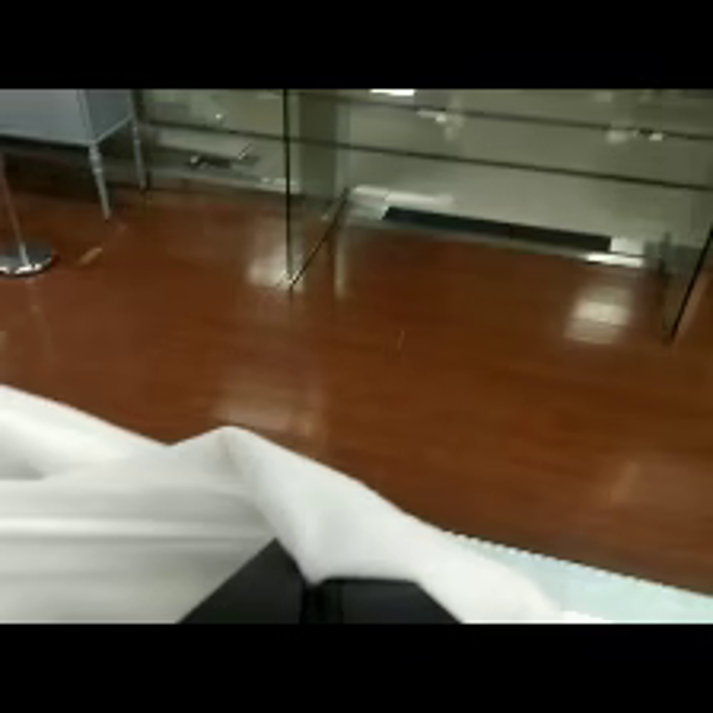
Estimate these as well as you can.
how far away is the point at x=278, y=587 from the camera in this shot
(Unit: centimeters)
It's about 14.8 centimeters away.

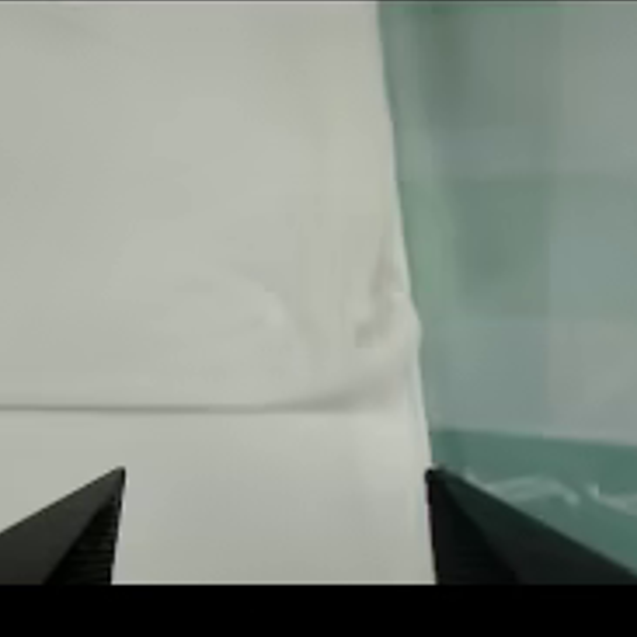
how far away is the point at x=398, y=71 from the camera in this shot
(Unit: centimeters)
It's about 21.9 centimeters away.

